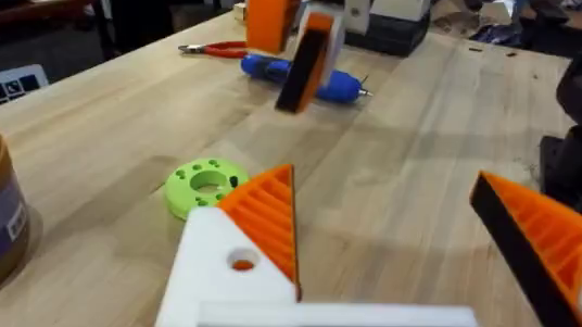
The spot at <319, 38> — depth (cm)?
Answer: ~30.8 centimeters
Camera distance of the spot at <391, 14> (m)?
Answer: ~0.789 meters
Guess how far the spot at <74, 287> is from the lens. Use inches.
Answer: ~12.9 inches
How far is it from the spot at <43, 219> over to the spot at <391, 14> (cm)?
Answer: ~69.3 centimeters
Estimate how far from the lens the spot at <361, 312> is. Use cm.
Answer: ~10.3 centimeters
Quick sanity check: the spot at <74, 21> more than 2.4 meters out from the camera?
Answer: yep
